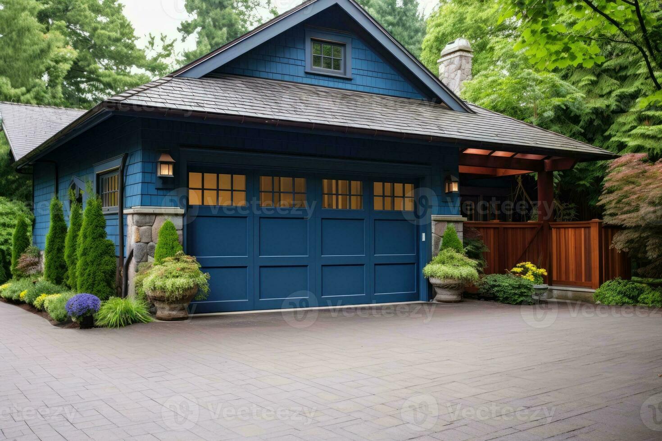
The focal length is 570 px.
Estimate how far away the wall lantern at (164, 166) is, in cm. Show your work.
Edges: (165, 153), (165, 177)
True size ≈ 36.3 cm
Apparent size = 177 − 153 = 24 px
Distance from the camera = focal length × true size ÷ apparent size = 570 × 36.3 ÷ 24 = 862.1 cm
